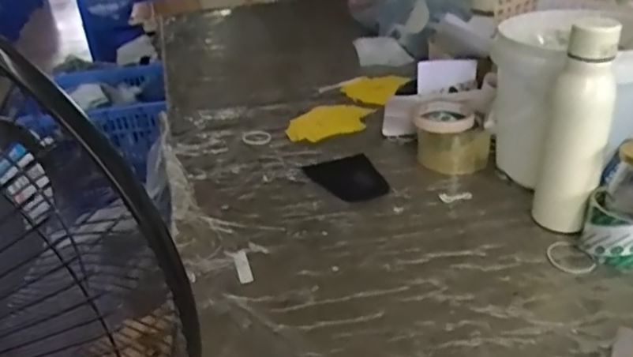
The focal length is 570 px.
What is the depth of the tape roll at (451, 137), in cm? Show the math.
Opposite edges: (417, 137), (490, 137)
Real size: about 10.9 cm
Size in the image = 490 - 417 = 73 px
Distance from the camera = focal length * real size / size in the image = 570 * 10.9 / 73 = 85.1 cm
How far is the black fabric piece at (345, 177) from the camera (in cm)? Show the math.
Opposite edges: (301, 167), (389, 189)
Real size: about 13.1 cm
Size in the image = sqrt((389 - 301)^2 + (189 - 167)^2) = 91 px
Distance from the camera = focal length * real size / size in the image = 570 * 13.1 / 91 = 82.1 cm
